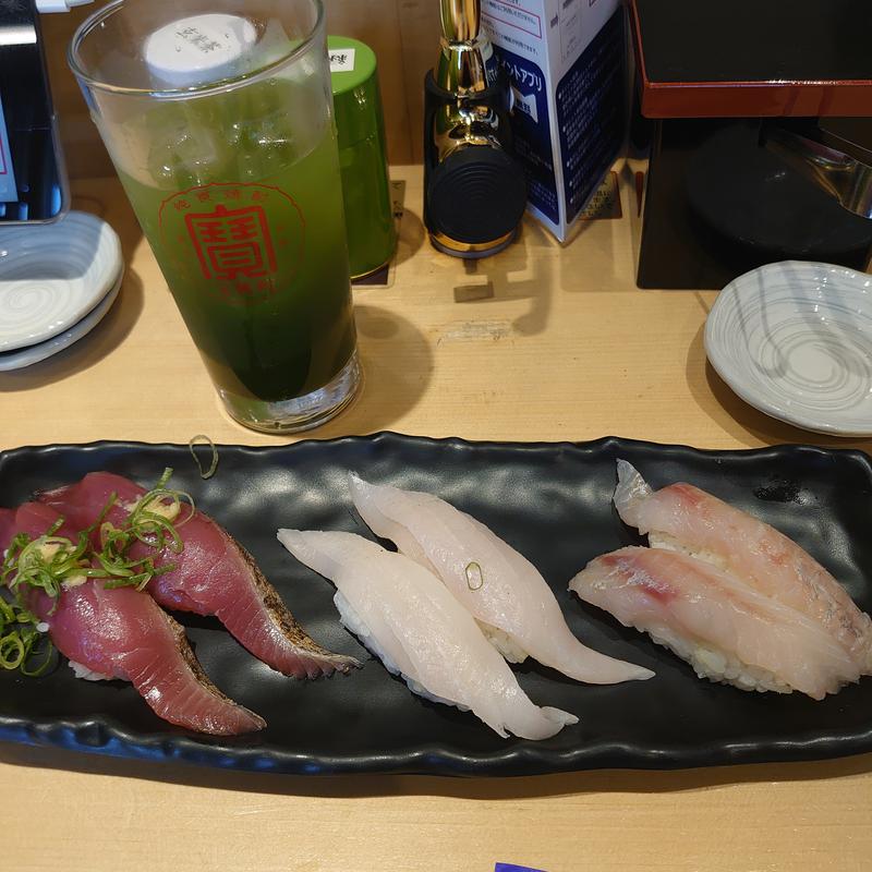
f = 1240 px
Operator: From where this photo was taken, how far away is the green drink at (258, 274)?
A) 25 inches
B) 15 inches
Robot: B)
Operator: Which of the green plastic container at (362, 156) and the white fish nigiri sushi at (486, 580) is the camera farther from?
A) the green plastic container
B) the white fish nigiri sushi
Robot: A)
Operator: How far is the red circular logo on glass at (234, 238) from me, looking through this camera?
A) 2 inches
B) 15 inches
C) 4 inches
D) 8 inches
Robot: B)
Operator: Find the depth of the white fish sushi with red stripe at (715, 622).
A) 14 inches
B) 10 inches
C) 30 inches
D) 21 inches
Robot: A)
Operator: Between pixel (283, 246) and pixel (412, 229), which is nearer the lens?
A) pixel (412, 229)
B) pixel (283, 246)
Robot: B)
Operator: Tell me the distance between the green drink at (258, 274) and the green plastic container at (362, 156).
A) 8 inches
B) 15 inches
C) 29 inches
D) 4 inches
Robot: D)
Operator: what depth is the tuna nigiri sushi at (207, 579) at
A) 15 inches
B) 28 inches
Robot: A)
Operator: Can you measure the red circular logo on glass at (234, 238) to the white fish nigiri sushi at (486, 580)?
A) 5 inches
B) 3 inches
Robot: A)
